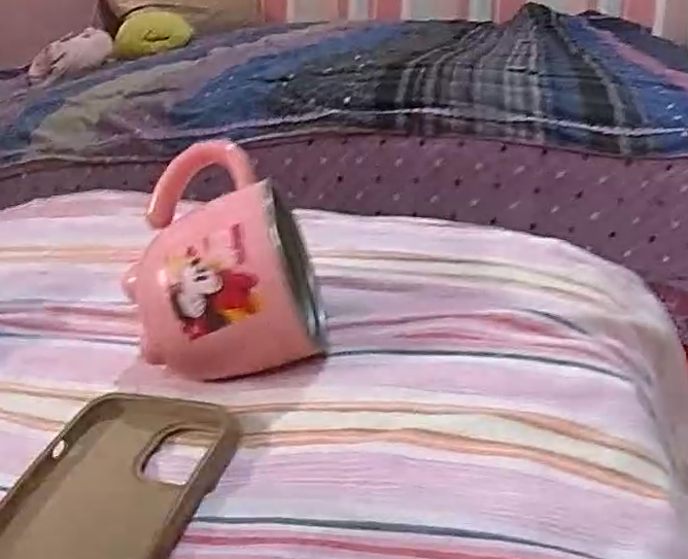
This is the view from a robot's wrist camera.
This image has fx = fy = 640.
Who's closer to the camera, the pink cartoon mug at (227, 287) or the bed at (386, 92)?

the pink cartoon mug

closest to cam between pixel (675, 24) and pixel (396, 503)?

pixel (396, 503)

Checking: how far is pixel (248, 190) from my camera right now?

about 10.1in

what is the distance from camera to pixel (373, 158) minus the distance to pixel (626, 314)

about 20.1in

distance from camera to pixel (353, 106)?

about 33.0in

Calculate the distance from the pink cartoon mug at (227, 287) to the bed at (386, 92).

about 26.4in

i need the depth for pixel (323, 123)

about 32.6in

